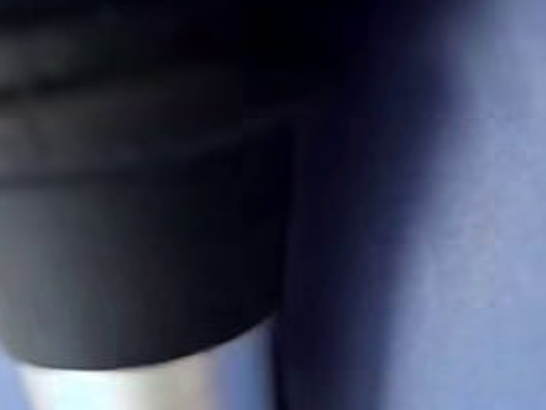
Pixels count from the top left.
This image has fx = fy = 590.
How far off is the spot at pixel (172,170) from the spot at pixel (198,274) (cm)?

1.5 cm

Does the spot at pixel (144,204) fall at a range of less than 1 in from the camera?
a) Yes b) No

b) No

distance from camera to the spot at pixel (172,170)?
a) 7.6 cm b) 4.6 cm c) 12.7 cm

a) 7.6 cm

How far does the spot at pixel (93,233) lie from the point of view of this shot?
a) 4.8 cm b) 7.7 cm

b) 7.7 cm

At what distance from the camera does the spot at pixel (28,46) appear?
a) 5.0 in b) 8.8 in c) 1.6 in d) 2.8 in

d) 2.8 in

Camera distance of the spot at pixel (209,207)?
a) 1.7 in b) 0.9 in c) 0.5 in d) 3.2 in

d) 3.2 in

